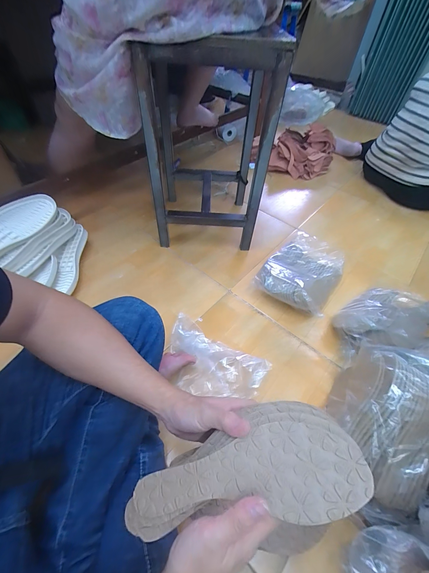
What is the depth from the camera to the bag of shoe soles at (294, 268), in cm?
73.9
